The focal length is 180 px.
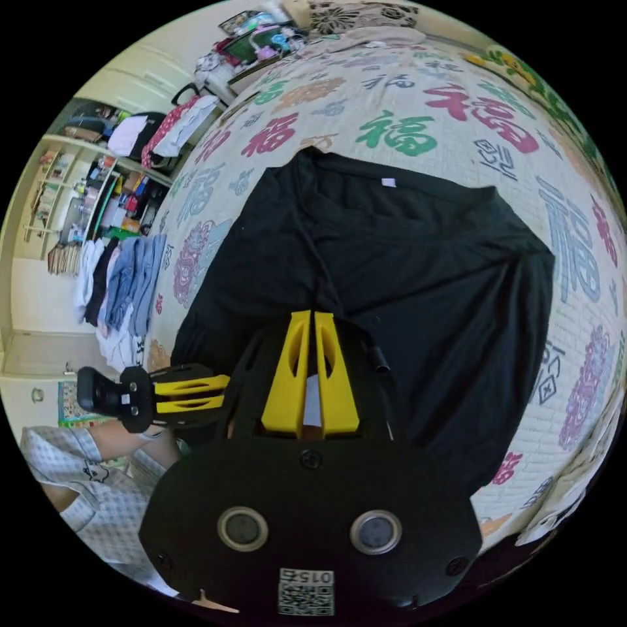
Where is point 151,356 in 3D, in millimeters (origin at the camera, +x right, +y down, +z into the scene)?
(-449, 104, 379)

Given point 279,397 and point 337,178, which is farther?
point 337,178

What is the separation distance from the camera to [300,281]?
18.9cm

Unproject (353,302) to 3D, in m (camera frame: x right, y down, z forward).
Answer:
(0.034, -0.015, 0.163)

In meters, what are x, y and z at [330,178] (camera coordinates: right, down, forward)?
(0.018, -0.156, 0.171)

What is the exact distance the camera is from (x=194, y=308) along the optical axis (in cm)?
25.2

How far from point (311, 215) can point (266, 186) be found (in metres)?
0.09

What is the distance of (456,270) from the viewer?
124 millimetres

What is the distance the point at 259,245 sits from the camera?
20.9 centimetres

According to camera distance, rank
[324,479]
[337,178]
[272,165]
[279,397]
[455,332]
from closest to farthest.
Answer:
1. [324,479]
2. [279,397]
3. [455,332]
4. [337,178]
5. [272,165]

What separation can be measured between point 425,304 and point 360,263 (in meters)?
0.07

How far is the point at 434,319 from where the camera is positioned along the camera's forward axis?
0.434 ft

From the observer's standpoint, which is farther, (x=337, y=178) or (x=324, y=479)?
(x=337, y=178)

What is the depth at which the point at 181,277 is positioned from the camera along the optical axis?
308 mm

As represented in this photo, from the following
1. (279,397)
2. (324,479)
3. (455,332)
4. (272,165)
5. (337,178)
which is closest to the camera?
(324,479)

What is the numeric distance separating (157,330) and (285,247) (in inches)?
16.00

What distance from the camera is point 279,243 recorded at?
19.9 cm

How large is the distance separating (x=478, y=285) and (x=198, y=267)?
386 millimetres

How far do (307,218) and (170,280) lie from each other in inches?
13.69

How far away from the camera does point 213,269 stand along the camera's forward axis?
0.24m

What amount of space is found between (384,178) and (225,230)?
9.42 inches

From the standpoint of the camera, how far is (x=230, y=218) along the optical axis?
0.25 m

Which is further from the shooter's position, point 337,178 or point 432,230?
point 337,178
